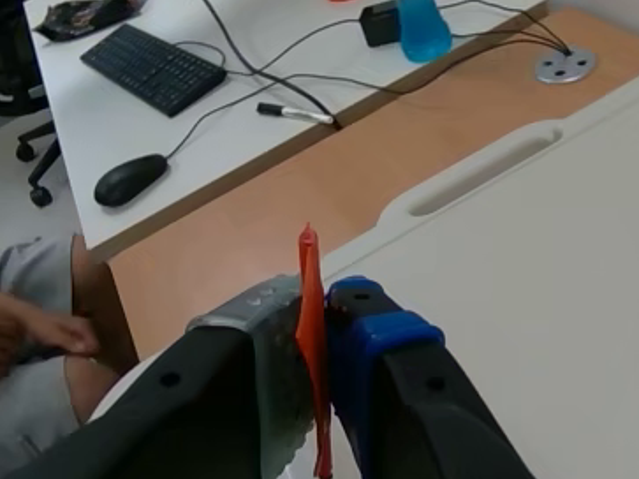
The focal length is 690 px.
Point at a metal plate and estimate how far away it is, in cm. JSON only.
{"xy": [558, 67], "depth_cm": 83.0}
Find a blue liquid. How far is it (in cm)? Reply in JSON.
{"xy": [425, 36], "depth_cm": 90.1}
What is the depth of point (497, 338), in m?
0.322
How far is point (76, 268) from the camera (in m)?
0.973
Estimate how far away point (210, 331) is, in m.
0.102
